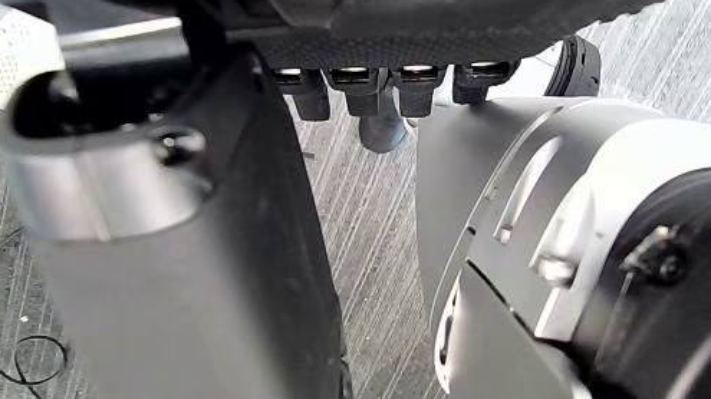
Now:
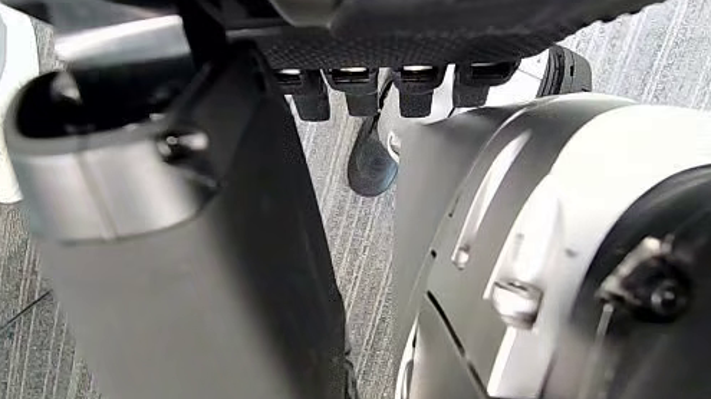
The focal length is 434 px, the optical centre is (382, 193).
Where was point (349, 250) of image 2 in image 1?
[350, 201]
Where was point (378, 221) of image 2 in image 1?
[381, 176]
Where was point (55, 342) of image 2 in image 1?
hidden
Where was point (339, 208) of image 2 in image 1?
[344, 159]
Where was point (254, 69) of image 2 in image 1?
on the gripper
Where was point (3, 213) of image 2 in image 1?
hidden
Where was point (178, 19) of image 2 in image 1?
on the gripper
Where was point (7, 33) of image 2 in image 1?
out of view
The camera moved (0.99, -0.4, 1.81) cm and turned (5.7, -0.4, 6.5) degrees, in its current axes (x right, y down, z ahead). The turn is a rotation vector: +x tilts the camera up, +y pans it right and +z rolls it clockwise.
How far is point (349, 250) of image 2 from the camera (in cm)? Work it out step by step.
Match in image 1: (350, 201)
Lens distortion: small
Without the rotation = (350, 201) rotated by (-5.7, 0.4, -6.5) degrees = (356, 248)
Shift in x = 356 - 349 = 7 px, too small to triangulate
Depth ≈ 65.5 cm
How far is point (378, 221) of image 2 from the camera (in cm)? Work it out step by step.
Match in image 1: (381, 176)
Lens distortion: small
Without the rotation = (381, 176) rotated by (-5.7, 0.4, -6.5) degrees = (385, 219)
Shift in x = 385 - 378 = 7 px, too small to triangulate
Depth ≈ 64.5 cm
